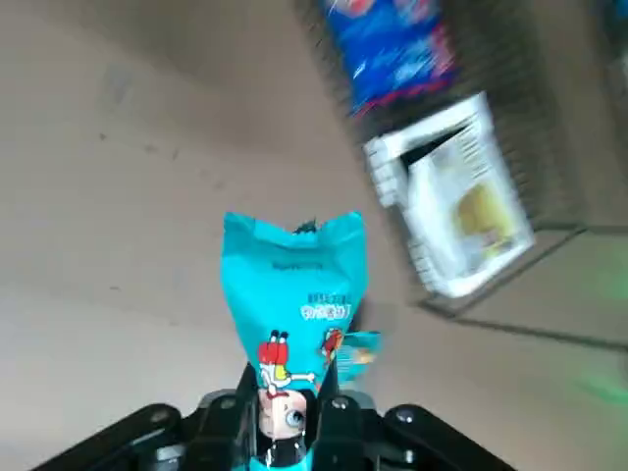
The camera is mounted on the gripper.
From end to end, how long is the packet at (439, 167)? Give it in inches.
It comes to about 6.2 inches.
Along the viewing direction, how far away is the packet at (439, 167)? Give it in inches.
Maybe 12.4 inches.
